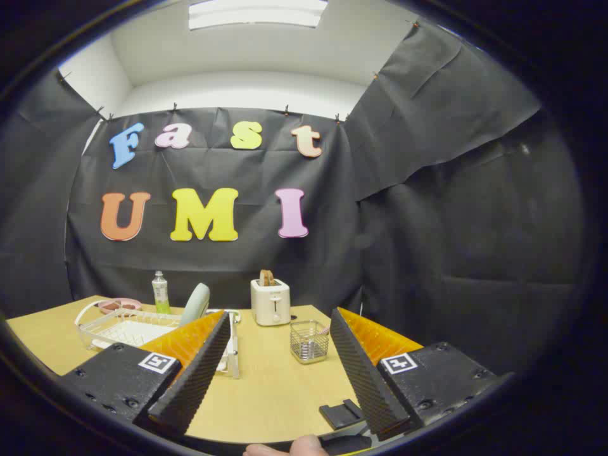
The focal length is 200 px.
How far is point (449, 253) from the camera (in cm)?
53.3
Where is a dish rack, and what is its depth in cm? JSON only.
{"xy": [127, 328], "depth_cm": 42.8}
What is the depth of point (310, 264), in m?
1.079
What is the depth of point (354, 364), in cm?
7.8
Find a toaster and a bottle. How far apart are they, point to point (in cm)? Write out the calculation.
Toaster: at (269, 303), depth ≈ 65.5 cm
Bottle: at (161, 292), depth ≈ 64.5 cm
Offset across the image ≈ 42.1 cm
Depth offset = 65.5 - 64.5 = 1.0 cm
Distance = √(offset across the image² + depth offset²) = √(42.1² + 1.0²) = 42.1 cm
